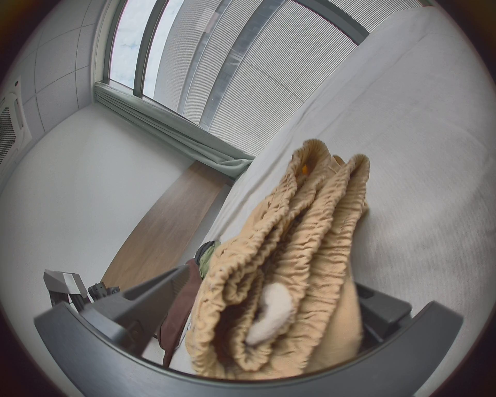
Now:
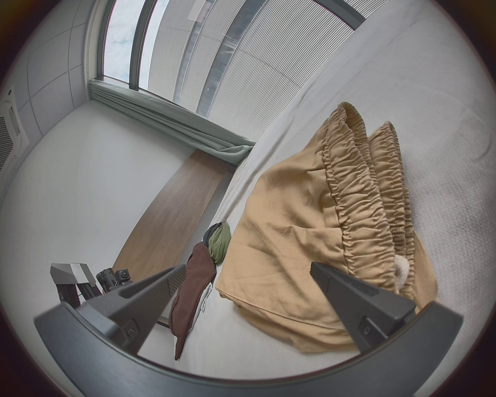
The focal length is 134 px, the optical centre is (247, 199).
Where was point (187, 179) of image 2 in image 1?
[185, 190]
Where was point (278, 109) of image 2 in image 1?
[279, 125]
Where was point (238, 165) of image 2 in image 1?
[236, 178]
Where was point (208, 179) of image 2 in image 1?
[206, 191]
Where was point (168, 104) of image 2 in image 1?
[170, 113]
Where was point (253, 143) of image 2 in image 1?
[253, 158]
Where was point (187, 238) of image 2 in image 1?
[181, 250]
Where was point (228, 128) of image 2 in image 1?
[228, 141]
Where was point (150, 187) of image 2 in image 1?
[147, 196]
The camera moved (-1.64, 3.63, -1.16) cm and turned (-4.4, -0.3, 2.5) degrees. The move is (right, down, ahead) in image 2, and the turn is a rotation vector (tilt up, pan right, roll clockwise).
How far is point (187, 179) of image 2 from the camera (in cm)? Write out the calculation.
Same point in image 1: (185, 190)
Lens distortion: small
With the camera's turn undone = (185, 190) rotated by (4.4, 0.3, -2.5) degrees = (185, 182)
Shift in y = 182 - 179 = 3 px, too small to triangulate
Estimated depth ≈ 108.9 cm
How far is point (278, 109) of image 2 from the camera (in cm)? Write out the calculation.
Same point in image 1: (279, 125)
Lens distortion: too large to triangulate
Estimated depth ≈ 89.9 cm
